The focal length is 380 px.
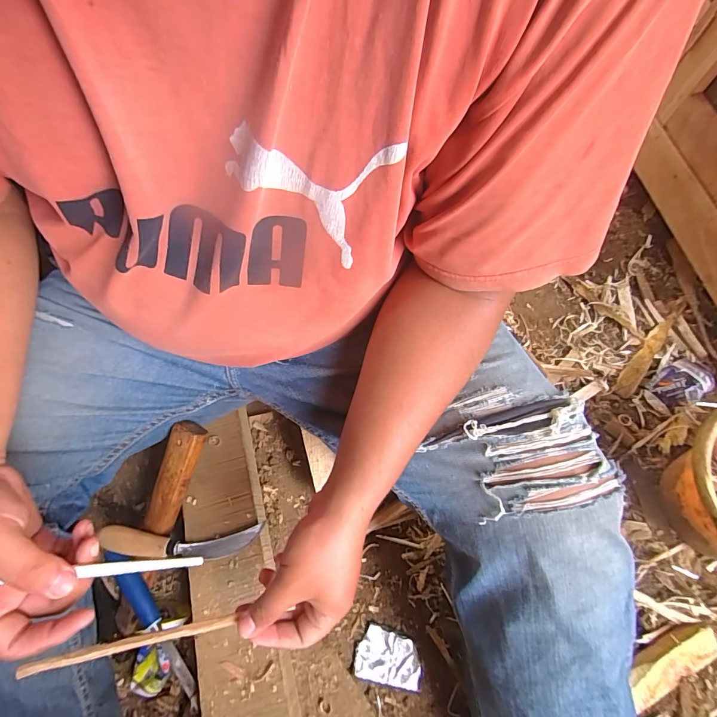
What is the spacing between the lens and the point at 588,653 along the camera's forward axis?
34.8 centimetres

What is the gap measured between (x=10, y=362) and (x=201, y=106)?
0.911 feet

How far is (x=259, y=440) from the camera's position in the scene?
615mm

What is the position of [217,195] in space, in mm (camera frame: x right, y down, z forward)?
(-90, -104, 244)

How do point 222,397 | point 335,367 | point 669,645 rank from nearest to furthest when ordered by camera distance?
1. point 335,367
2. point 222,397
3. point 669,645

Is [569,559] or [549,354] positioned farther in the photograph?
[549,354]

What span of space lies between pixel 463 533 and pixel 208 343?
12.24 inches

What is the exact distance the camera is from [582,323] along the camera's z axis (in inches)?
29.51

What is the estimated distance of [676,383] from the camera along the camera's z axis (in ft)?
2.196

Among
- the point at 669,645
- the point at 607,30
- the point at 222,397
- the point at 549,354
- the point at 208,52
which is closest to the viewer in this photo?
the point at 607,30

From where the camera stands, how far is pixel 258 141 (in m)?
0.205

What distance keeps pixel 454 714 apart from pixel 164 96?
2.304ft

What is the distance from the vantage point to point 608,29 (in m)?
0.167

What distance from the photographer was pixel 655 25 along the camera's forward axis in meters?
0.176

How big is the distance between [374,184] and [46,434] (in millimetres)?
428

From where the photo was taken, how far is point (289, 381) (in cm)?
43.0

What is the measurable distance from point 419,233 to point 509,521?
0.899ft

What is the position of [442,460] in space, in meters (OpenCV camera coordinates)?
(0.084, 0.101, 0.380)

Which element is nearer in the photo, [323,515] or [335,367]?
[323,515]

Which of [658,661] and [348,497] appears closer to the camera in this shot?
[348,497]

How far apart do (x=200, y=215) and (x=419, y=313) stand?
187mm

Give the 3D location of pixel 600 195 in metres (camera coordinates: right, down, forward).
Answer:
(0.160, -0.108, 0.253)

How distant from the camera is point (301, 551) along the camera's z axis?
321mm
